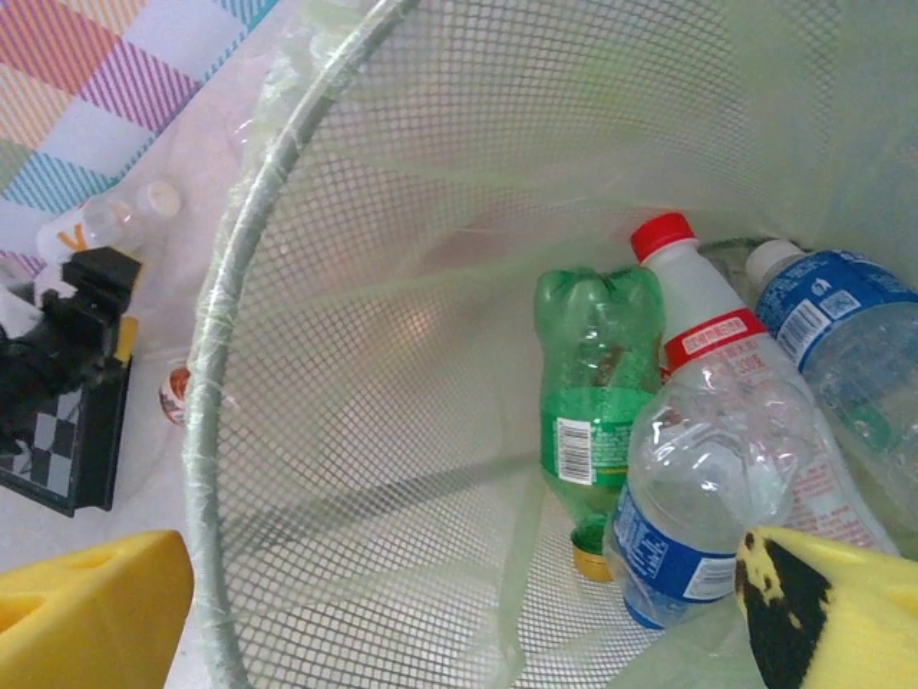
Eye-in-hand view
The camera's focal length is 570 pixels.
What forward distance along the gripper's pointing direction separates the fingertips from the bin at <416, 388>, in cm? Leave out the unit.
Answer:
13.2
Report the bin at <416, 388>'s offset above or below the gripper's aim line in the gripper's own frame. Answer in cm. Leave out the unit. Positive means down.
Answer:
4.5
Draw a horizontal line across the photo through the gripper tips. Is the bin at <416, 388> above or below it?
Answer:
above
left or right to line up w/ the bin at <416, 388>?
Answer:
left
